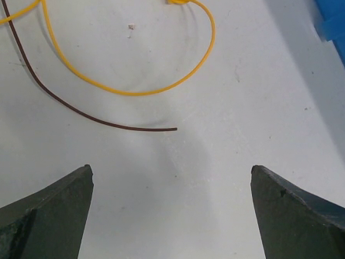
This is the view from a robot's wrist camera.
How far away from the viewer does point (32, 93) sit, in m?
0.178 meters
Tell me how far into the scene point (18, 185) sits, measured from the camera. Use m.
0.173 meters
I want to know how far point (143, 122) is from the camera. Use m.
0.196 meters
